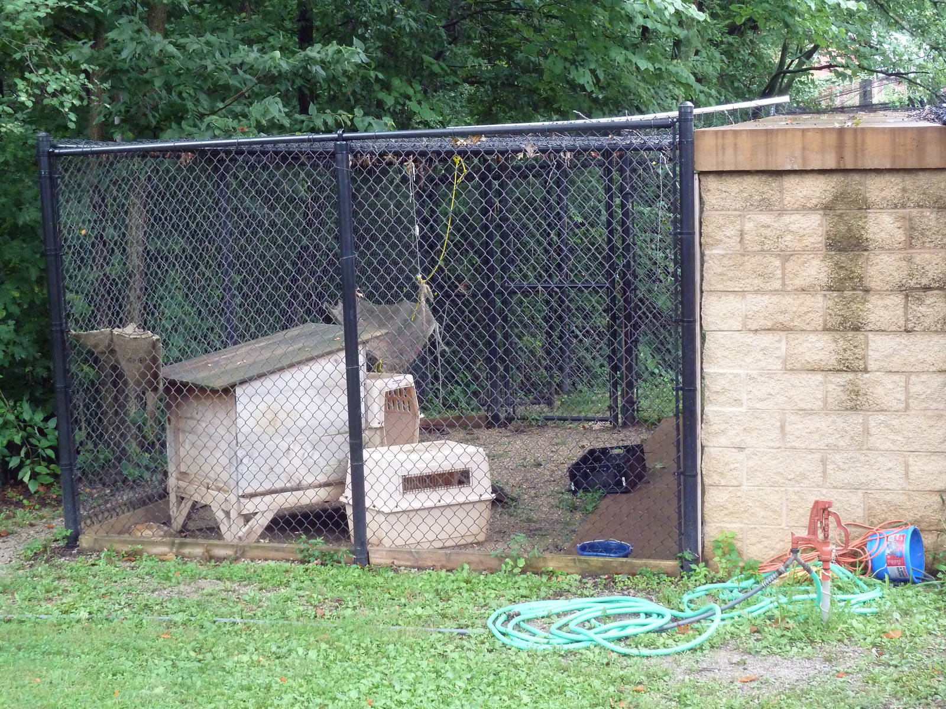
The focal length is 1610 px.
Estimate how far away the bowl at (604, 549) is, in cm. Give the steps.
Edges: (576, 548), (632, 548)
Physical size: about 31.1 cm
Size in the image = 632 - 576 = 56 px
Distance = focal length * physical size / size in the image = 1610 * 31.1 / 56 = 894.1 cm
